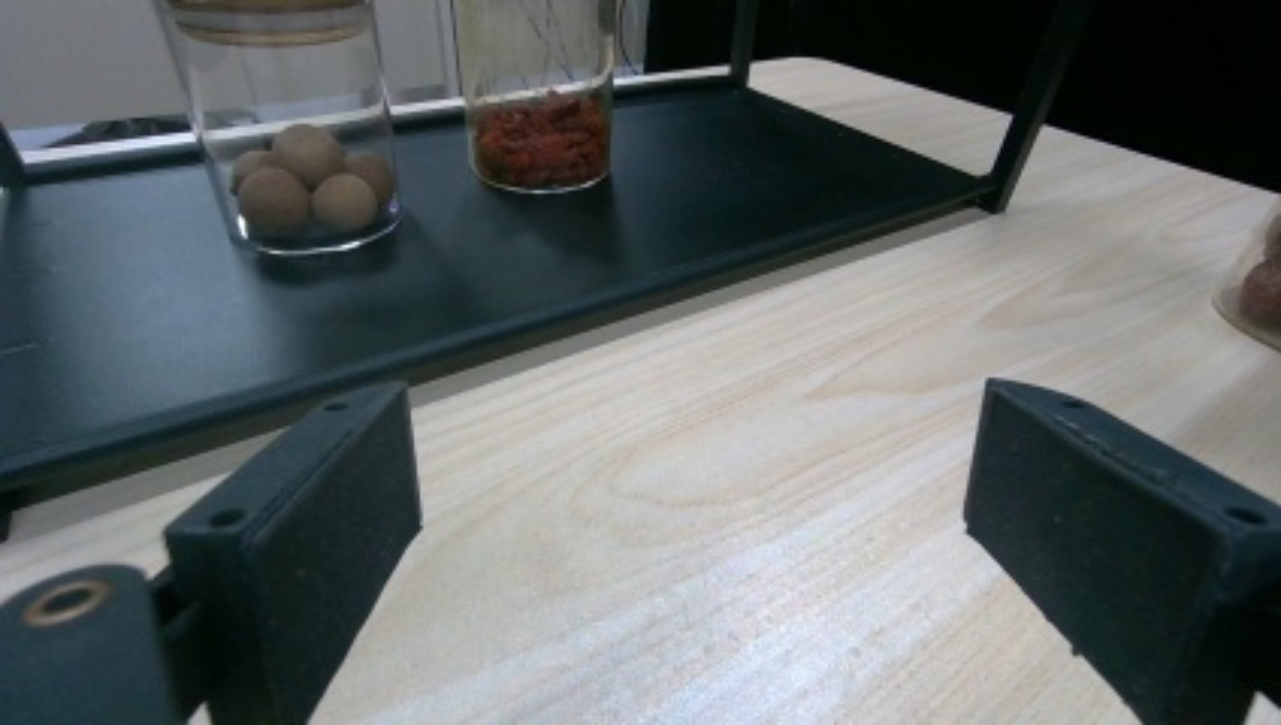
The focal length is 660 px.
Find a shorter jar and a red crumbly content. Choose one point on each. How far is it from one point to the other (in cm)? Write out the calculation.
Shorter jar: pixel (1246, 297), depth: about 23.9 cm
Red crumbly content: pixel (539, 137), depth: about 27.4 cm
Offset in the image plane: about 27.4 cm
Depth offset = 27.4 - 23.9 = 3.5 cm
Total distance = sqrt(offset in the image plane^2 + depth offset^2) = sqrt(27.4^2 + 3.5^2) = 27.6 cm
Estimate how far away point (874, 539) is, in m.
0.159
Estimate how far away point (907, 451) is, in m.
0.183
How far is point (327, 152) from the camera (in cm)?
21.7
